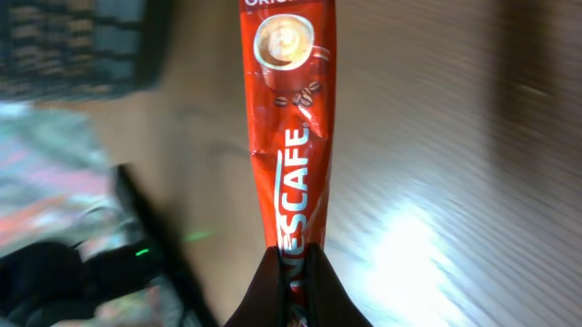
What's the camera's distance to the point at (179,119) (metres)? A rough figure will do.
It's about 0.37 metres away.
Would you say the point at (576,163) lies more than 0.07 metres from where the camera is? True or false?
True.
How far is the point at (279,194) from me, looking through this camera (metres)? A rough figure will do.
Maybe 0.08 metres.
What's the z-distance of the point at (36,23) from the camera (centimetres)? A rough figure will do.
I'd say 28 centimetres.
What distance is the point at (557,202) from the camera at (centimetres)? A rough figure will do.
About 13 centimetres from the camera.
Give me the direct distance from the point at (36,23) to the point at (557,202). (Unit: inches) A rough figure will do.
16 inches
